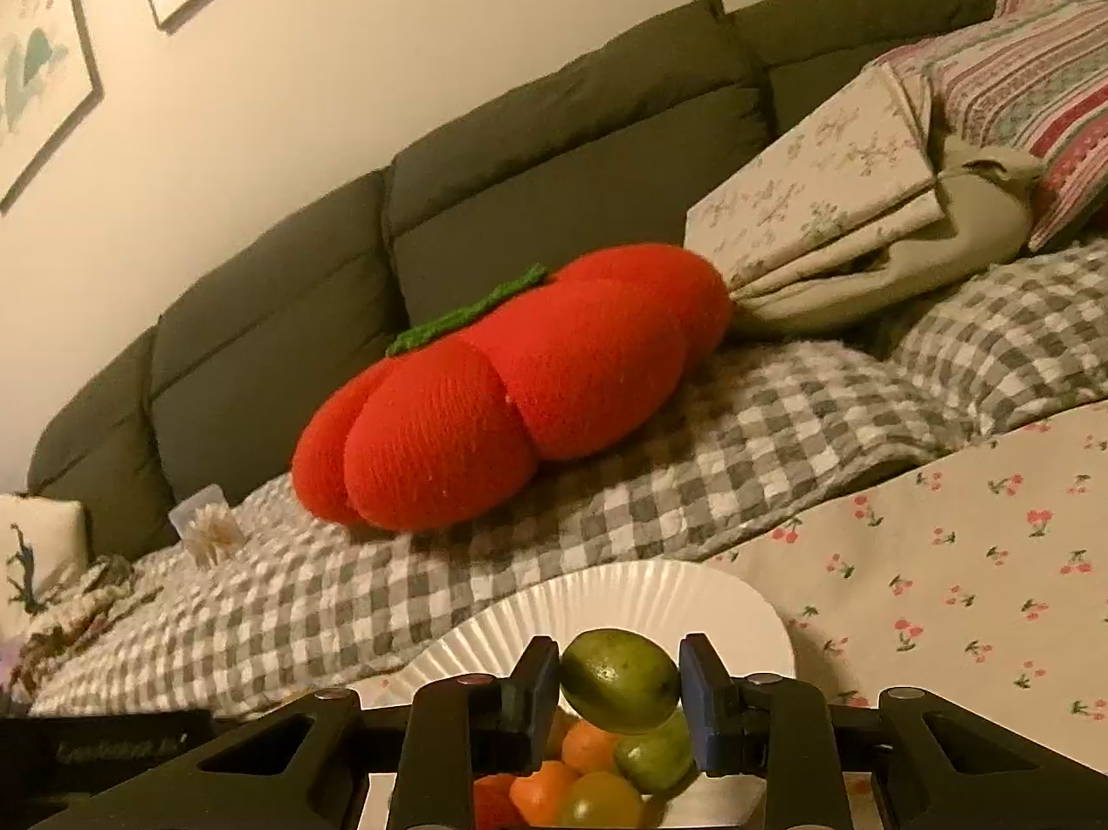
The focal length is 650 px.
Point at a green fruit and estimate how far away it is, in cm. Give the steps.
Position in the image: (618, 681)
Edge pixels: (619, 630), (619, 733)
Apparent size = 733 - 630 = 103 px
Actual size ≈ 2.2 cm
Distance = focal length × actual size / apparent size = 650 × 2.2 / 103 = 13.9 cm
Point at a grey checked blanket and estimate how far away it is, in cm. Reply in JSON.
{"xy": [768, 432], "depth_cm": 38.2}
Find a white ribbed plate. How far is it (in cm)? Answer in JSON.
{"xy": [662, 601], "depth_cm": 29.5}
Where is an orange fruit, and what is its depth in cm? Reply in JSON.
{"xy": [535, 794], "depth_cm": 21.5}
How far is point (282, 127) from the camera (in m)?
0.943
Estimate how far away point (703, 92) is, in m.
0.737
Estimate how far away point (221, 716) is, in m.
0.420
